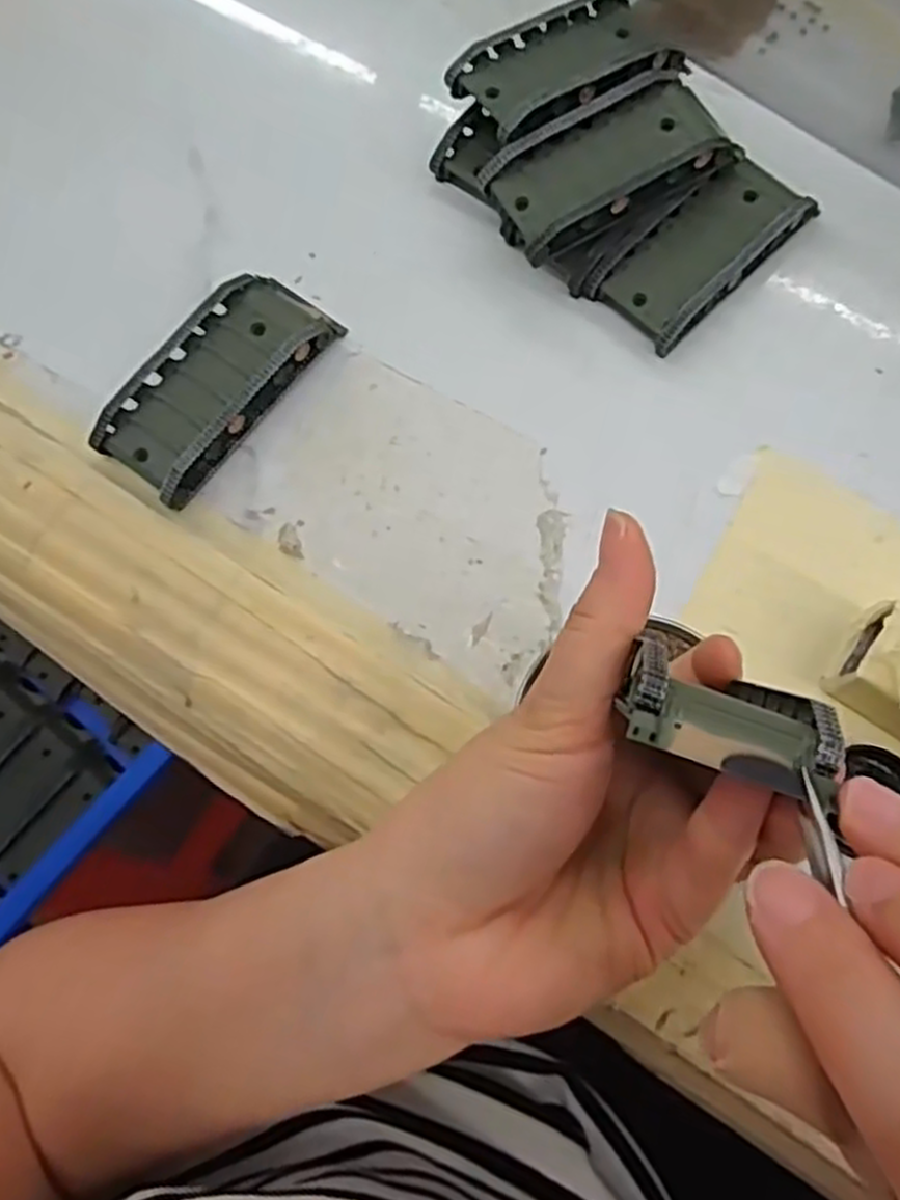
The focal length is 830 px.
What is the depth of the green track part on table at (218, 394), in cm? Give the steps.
Edge pixels: (295, 293), (130, 472)
Actual size ≈ 9.4 cm
Size in the image = √((295 - 130)² + (472 - 293)²) = 243 px
Distance from the camera = focal length × actual size / size in the image = 830 × 9.4 / 243 = 32.1 cm
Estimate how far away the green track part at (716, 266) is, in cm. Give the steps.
Edge pixels: (625, 321), (777, 180)
Actual size ≈ 8.3 cm
Size in the image = √((777 - 625)² + (321 - 180)²) = 207 px
Distance from the camera = focal length × actual size / size in the image = 830 × 8.3 / 207 = 33.3 cm
